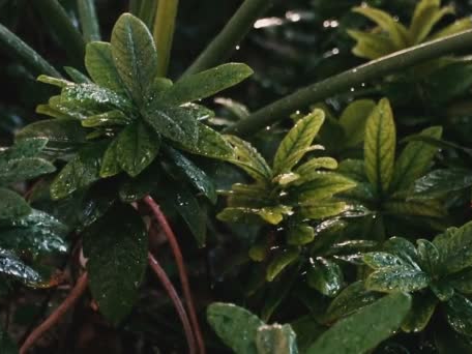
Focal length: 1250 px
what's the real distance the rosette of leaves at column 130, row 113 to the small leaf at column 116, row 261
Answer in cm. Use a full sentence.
Measured in 3D, the distance from the rosette of leaves at column 130, row 113 to the small leaf at column 116, row 261 is 11.3 centimeters.
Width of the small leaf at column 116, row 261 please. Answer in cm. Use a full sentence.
A grasp on the small leaf at column 116, row 261 requires a jaw opening of about 4.7 centimeters.
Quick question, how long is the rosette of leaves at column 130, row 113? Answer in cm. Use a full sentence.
The overall length of the rosette of leaves at column 130, row 113 works out to 18.0 centimeters.
